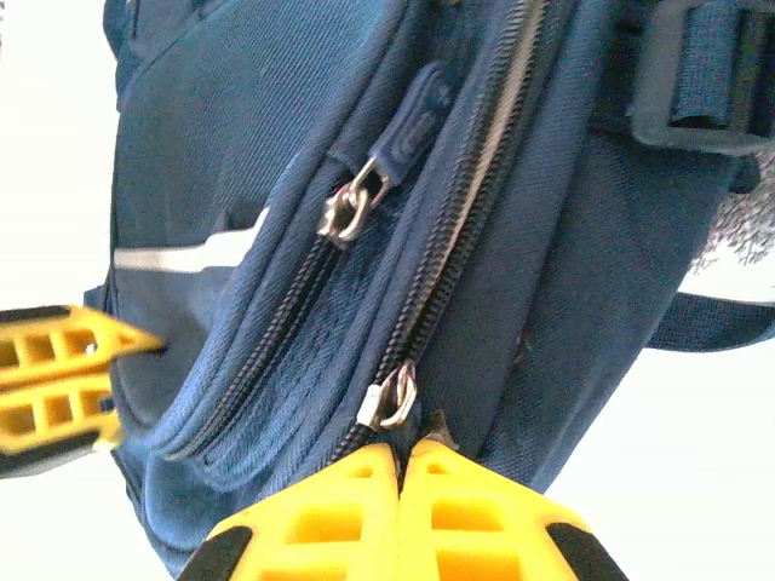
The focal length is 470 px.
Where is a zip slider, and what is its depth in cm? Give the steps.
Pixel: (396, 392)
Opposite edges: (374, 429), (409, 359)
Size in pixels = √((409 - 374)² + (429 - 359)²) = 78 px
True size ≈ 1.5 cm
Distance from the camera = focal length × true size / size in pixels = 470 × 1.5 / 78 = 9.0 cm
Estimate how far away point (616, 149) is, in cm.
11.2
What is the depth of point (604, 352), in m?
0.115
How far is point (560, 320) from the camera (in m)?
0.113
